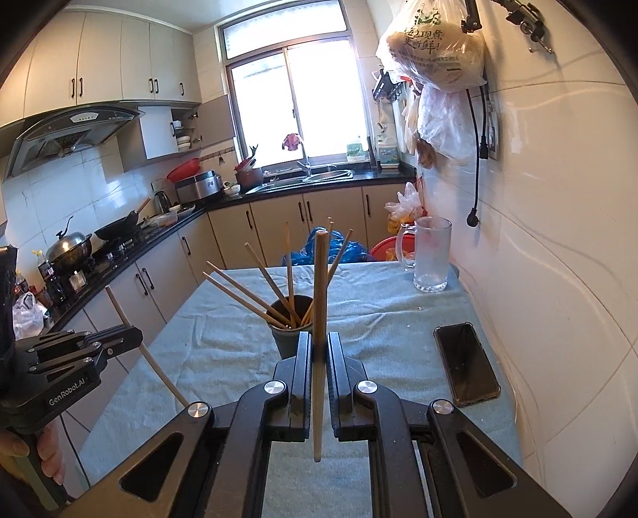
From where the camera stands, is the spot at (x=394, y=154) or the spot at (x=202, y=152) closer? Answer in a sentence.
The spot at (x=394, y=154) is closer.
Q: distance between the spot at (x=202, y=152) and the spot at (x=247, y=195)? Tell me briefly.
approx 0.86 metres
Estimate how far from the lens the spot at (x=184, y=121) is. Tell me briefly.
1.68 metres, roughly.
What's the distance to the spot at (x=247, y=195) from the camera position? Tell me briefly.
1.58 metres.
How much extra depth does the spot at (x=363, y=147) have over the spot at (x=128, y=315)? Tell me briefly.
Around 0.82 metres deeper.
